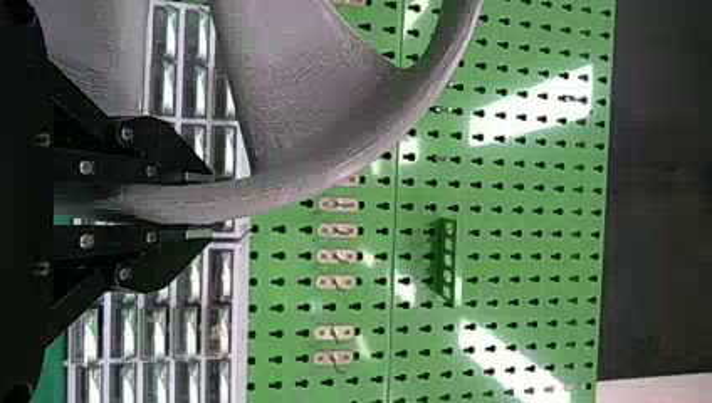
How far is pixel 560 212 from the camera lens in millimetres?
791

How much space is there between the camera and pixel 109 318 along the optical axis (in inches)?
19.05

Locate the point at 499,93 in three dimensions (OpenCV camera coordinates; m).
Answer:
(0.299, -0.236, 0.761)

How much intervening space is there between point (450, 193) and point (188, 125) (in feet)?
1.615

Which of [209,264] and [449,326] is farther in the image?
[449,326]

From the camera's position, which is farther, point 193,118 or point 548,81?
point 548,81

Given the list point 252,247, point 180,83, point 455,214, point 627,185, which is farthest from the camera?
point 627,185

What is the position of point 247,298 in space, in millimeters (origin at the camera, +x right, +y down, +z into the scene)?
(-200, 169, 658)

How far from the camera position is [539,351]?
0.779 meters

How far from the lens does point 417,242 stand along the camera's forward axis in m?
0.724

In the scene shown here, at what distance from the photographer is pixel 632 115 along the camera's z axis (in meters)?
0.890

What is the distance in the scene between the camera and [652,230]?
91.0cm

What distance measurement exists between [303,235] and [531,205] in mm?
484

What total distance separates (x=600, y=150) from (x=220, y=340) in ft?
2.774

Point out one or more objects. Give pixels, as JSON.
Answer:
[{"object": "wheel", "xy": [294, 180]}]

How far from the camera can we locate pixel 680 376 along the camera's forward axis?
91.1 cm

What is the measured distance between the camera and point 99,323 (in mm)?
482

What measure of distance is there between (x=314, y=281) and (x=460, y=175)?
360mm
